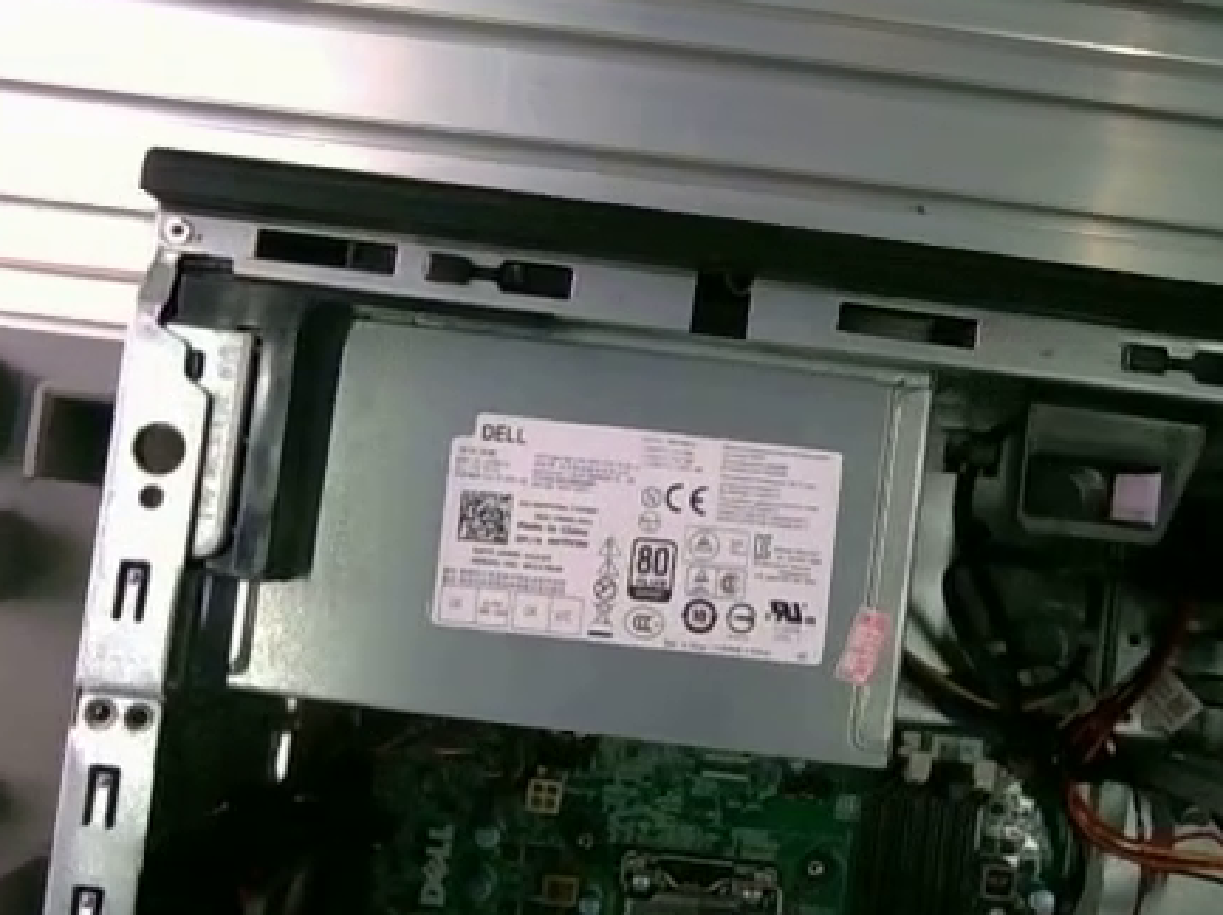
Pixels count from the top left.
Question: How wide do my fingers need to spread to hold the power supply at (586, 535) in centimetres? Number only.
Answer: 7.7

Question: I'd like the real length of the power supply at (586, 535), please. (Unit: centimetres) Number only.
Answer: 11.8

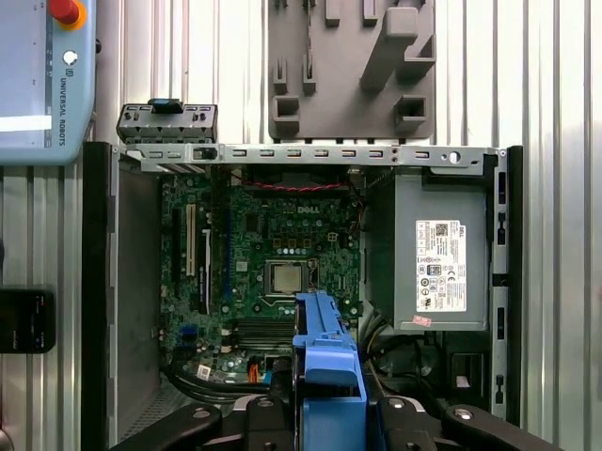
Question: How wide do my fingers need to spread to hold the white sticker at (442, 264) in centimetres? Number only.
Answer: 4.1

Question: I'd like the real length of the white sticker at (442, 264), please. (Unit: centimetres) Number only.
Answer: 7.7

